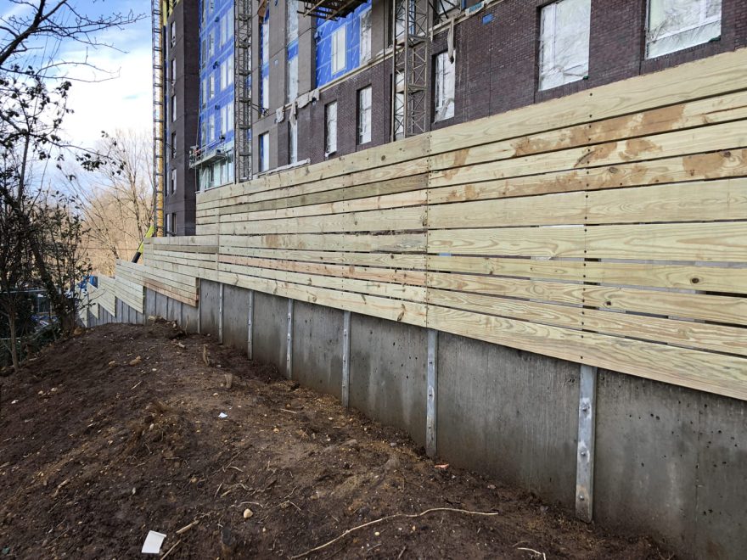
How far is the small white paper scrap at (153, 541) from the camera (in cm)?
346.9
